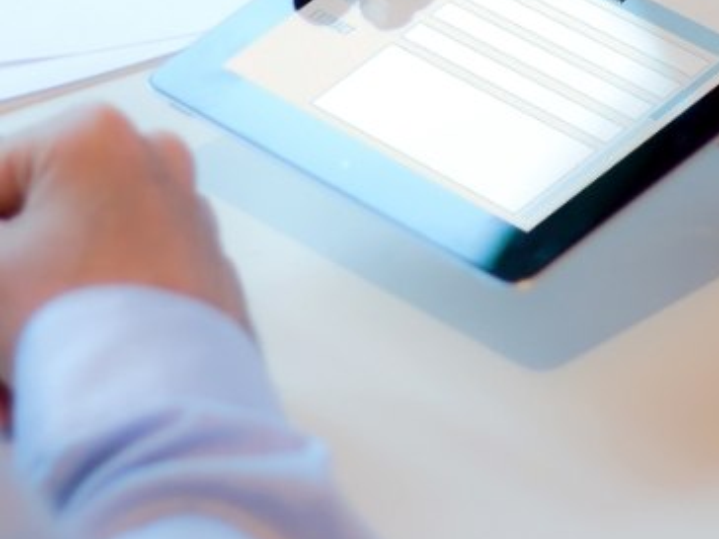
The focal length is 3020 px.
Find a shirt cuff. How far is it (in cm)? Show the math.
Pixel: (127, 366)
Edge pixels: (14, 385), (255, 344)
Apparent size = sqrt((255 - 14)^2 + (385 - 344)^2) = 244 px
Real size: about 7.1 cm
Depth = focal length * real size / apparent size = 3020 * 7.1 / 244 = 87.9 cm
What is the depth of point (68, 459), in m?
0.858
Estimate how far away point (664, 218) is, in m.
1.097
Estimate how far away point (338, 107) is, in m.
1.047
